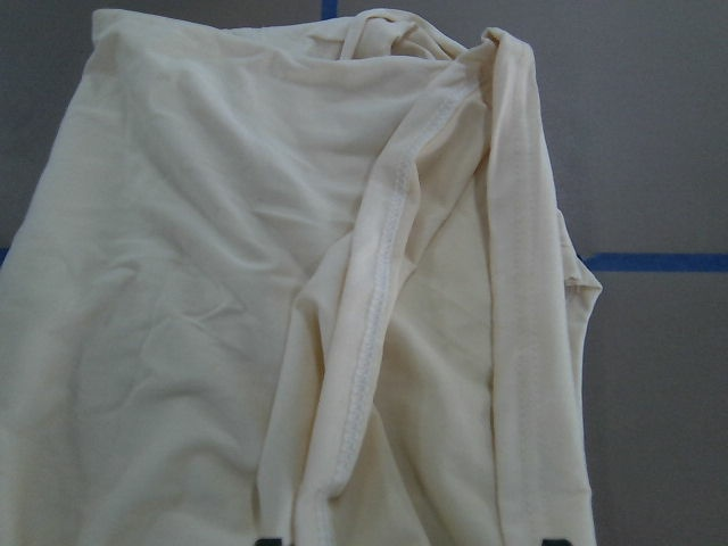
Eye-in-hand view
[INFO] lens-to-hemmed sleeve near x=375, y=284 distance: 23 cm
[INFO] closer to viewer point x=231, y=151 vs point x=319, y=295: point x=319, y=295
[INFO] camera depth of point x=226, y=223: 27 cm
[INFO] estimated depth of point x=567, y=182: 28 cm
[INFO] distance from camera to point x=671, y=40: 32 cm
[INFO] depth separation point x=319, y=423 to point x=542, y=221: 4 cm
[INFO] Euclidean the hemmed sleeve near x=375, y=284–point x=542, y=221: 9 cm
